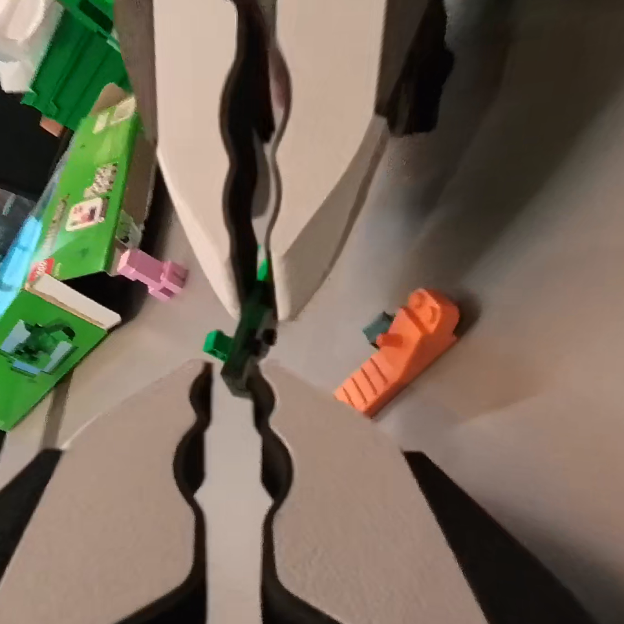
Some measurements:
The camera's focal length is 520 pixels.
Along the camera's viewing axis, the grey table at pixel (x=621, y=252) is 14.2 centimeters out.
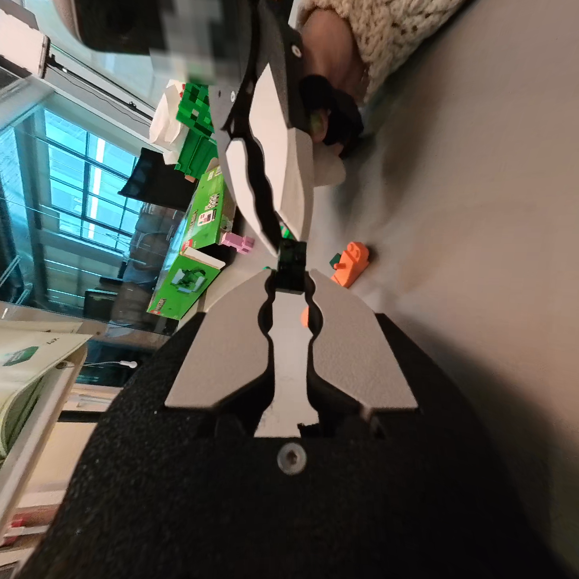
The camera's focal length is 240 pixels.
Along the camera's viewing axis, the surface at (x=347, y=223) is 19.0 centimeters out.
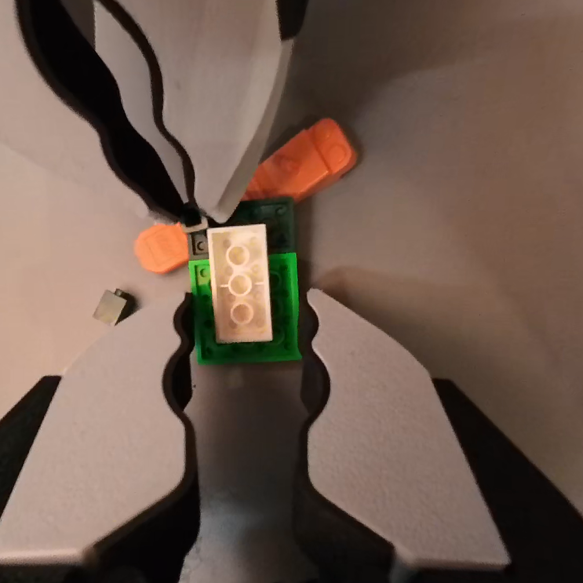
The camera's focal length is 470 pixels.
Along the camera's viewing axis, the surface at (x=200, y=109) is 8.8 centimeters out.
